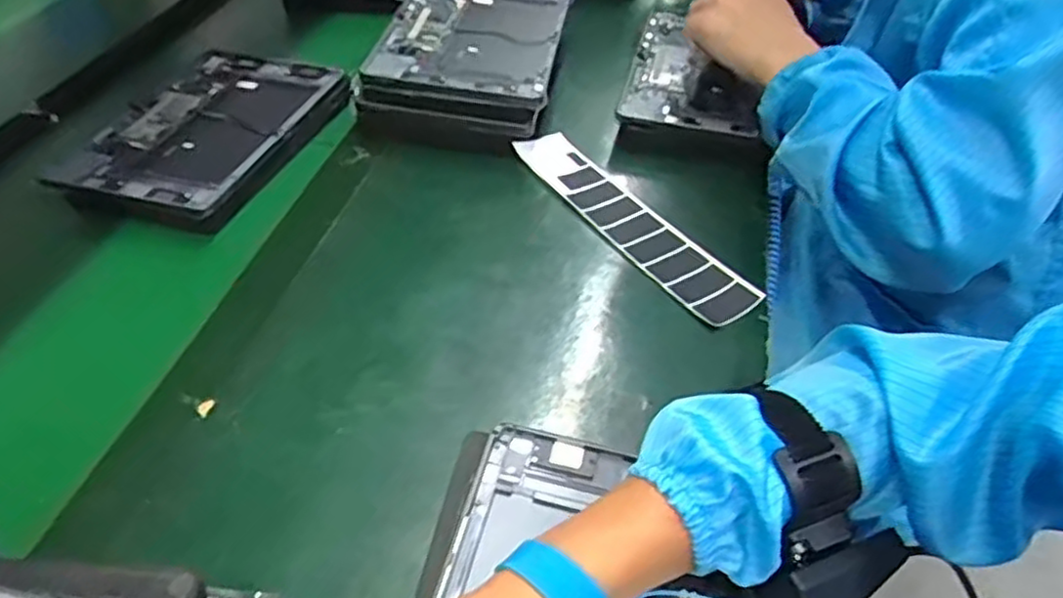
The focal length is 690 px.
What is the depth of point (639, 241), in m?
0.586
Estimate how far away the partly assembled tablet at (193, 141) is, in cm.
64.1
